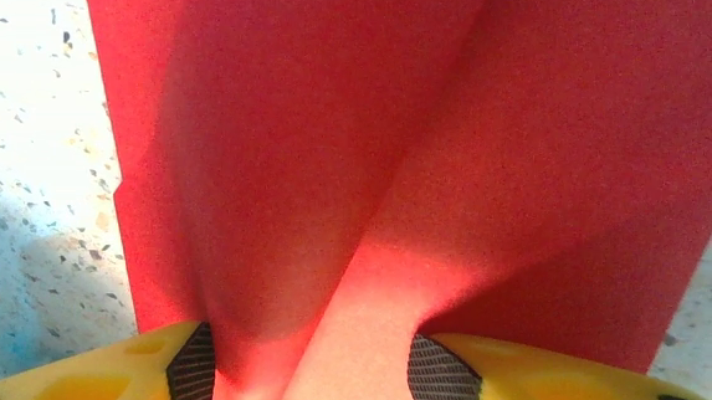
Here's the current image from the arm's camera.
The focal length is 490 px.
Query: is the gripper right of the red sheet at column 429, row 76
Result: no
Query: Which way, up or down in the wrist camera picture, should the jaws move so they point straight at the red sheet?
Result: I'd say up.
